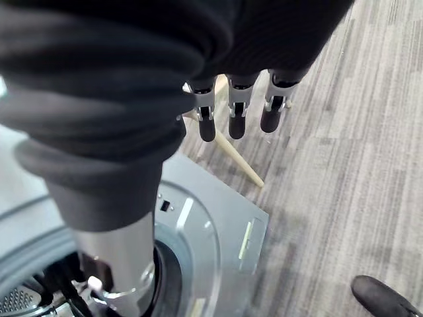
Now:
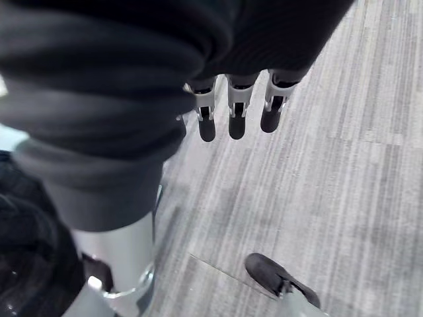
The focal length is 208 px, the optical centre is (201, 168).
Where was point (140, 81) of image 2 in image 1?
on the gripper
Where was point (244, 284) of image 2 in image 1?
out of view
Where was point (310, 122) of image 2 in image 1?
out of view
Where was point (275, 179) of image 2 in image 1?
out of view
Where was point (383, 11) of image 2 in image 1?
out of view
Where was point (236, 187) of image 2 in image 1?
[395, 223]
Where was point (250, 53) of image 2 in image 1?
on the gripper
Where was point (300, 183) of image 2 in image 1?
out of view
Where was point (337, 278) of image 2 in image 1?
out of view
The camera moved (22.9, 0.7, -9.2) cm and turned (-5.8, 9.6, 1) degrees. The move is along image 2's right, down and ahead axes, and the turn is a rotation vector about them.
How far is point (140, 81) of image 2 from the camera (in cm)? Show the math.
Same point in image 1: it moves with the camera, so can't triangulate
Depth ≈ 5.1 cm
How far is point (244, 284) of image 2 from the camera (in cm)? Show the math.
Same point in image 1: out of view, so can't triangulate
Depth ≈ 51.0 cm
